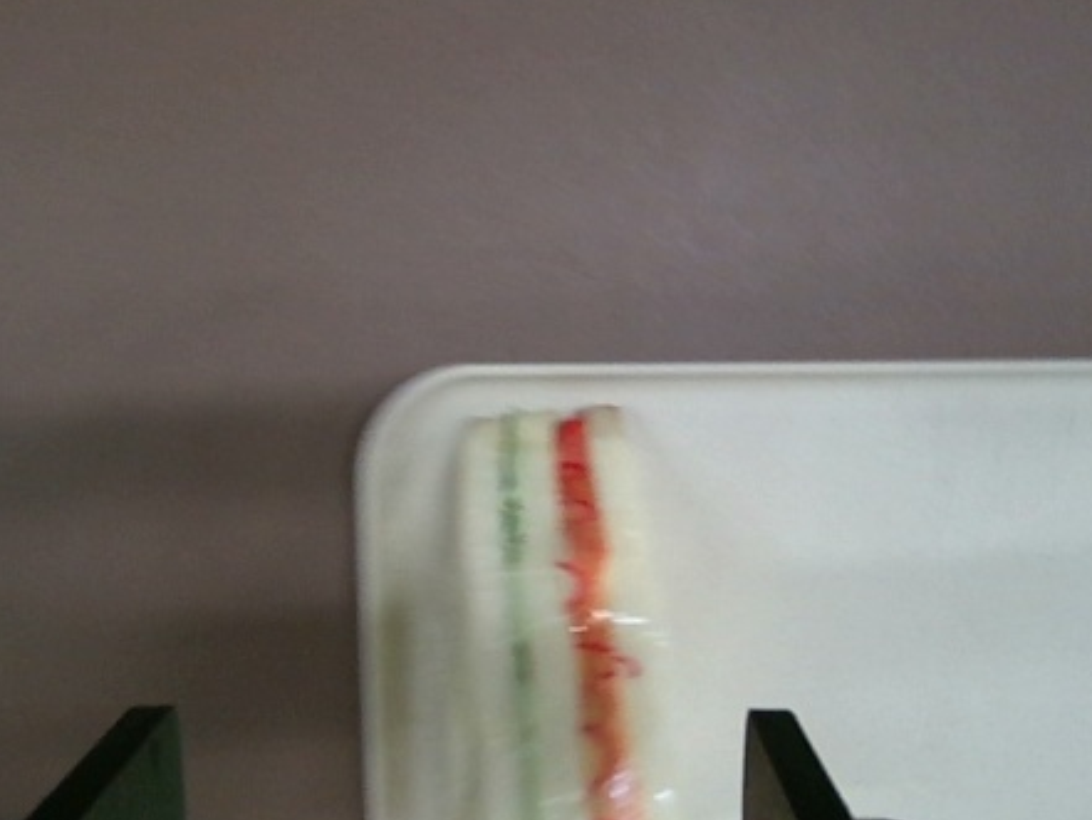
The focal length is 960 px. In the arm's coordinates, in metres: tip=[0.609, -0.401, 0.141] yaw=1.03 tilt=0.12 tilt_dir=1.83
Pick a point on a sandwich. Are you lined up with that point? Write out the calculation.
Sandwich: at (568, 684)
Going straight down, the gripper lands at: (466, 597)
Offset right in the picture ≈ 0.024 m
Offset up in the picture ≈ -0.018 m
Picture right, in the arm's axes = (cos(yaw), sin(yaw)) = (cos(1.03), sin(1.03)) = (0.515, 0.857)
Picture up, in the arm's axes = (-sin(yaw), cos(yaw)) = (-0.857, 0.515)
Move = offset right × picture right + offset up × picture up = 0.024 × (0.515, 0.857) + (-0.018) × (-0.857, 0.515) = (0.028, 0.011) m
New position = tip + move = (0.609, -0.401) + (0.028, 0.011) = (0.637, -0.390) m
Length of the move = √(0.028² + 0.011²) = 0.030 m
Lined up (within 0.02 m)? 0.030 ≥ 0.02, so no
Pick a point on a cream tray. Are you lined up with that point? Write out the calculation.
Cream tray: at (984, 598)
Going straight down, the gripper lands at: (466, 597)
Offset right in the picture ≈ 0.170 m
Offset up in the picture ≈ -0.023 m
Picture right, in the arm's axes = (cos(yaw), sin(yaw)) = (cos(1.03), sin(1.03)) = (0.515, 0.857)
Picture up, in the arm's axes = (-sin(yaw), cos(yaw)) = (-0.857, 0.515)
Move = offset right × picture right + offset up × picture up = 0.170 × (0.515, 0.857) + (-0.023) × (-0.857, 0.515) = (0.107, 0.134) m
New position = tip + move = (0.609, -0.401) + (0.107, 0.134) = (0.716, -0.267) m
Length of the move = √(0.107² + 0.134²) = 0.171 m
Lined up (within 0.02 m)? 0.171 ≥ 0.02, so no
